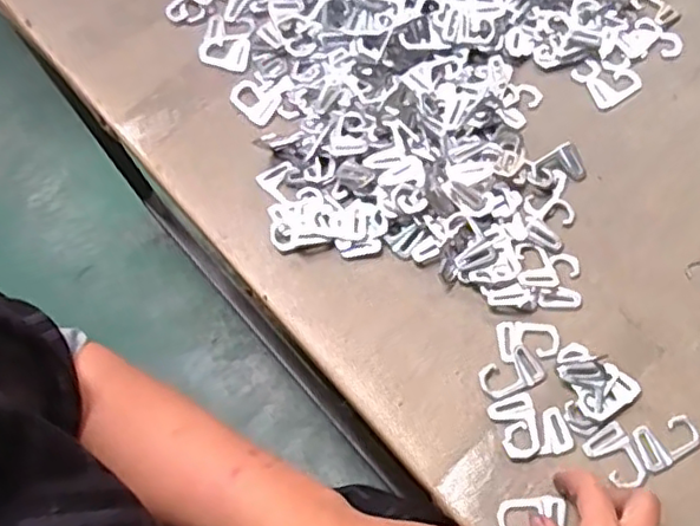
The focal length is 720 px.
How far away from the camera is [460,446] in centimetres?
45.8

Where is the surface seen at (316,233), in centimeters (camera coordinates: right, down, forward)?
(-2.2, -2.1, 54.0)

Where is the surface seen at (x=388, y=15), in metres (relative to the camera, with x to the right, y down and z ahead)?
(0.035, -0.205, 0.611)

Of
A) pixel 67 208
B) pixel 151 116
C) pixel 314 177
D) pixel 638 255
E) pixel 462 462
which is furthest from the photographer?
pixel 67 208

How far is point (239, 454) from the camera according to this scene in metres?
0.371

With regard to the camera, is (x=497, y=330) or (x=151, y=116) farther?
(x=151, y=116)

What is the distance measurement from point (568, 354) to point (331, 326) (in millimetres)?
166

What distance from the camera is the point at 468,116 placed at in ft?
1.842

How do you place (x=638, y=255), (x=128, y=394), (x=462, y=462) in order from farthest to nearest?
(x=638, y=255) > (x=462, y=462) > (x=128, y=394)

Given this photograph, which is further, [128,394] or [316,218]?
[316,218]

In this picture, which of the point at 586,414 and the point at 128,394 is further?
the point at 586,414

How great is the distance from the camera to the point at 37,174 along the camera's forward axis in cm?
167.9

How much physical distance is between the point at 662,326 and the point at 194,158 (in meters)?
0.381

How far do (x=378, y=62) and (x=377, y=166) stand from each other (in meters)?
0.108

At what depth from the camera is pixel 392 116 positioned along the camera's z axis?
1.835 feet

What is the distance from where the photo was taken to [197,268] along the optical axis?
143.5 cm

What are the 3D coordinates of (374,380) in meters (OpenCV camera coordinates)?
(0.018, 0.080, 0.487)

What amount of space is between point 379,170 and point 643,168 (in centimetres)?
20.4

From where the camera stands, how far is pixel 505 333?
488mm

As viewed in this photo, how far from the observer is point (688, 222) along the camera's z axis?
1.661 ft

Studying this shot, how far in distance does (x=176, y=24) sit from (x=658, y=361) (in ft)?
1.616

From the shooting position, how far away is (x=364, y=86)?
592mm

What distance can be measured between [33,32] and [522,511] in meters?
0.577
